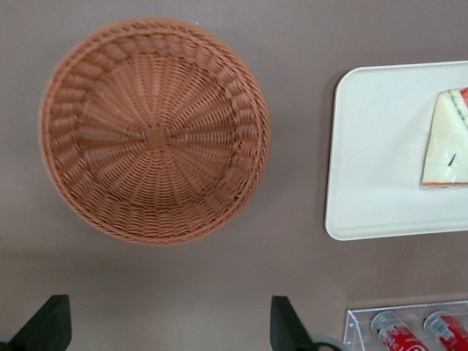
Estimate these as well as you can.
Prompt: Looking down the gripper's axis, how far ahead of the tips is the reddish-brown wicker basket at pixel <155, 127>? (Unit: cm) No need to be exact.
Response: 33 cm

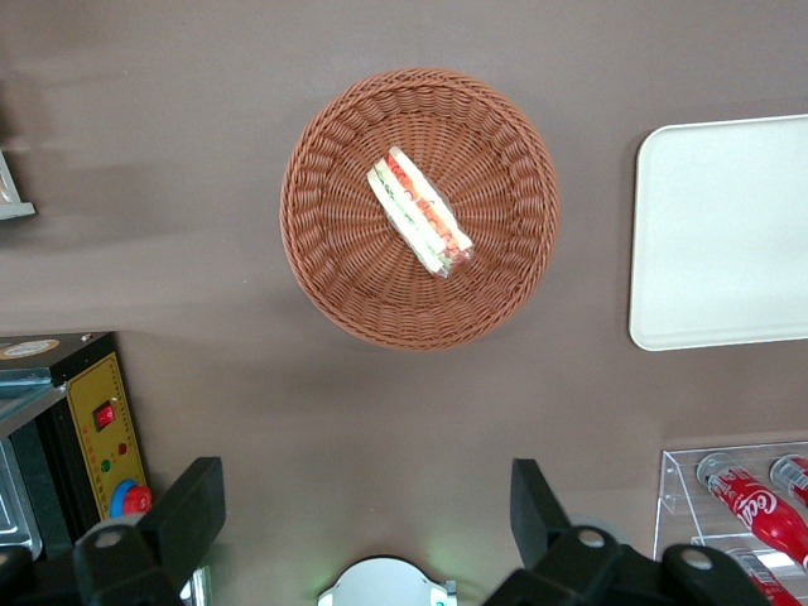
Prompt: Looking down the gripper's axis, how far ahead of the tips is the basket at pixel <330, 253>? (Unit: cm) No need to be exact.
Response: 42 cm

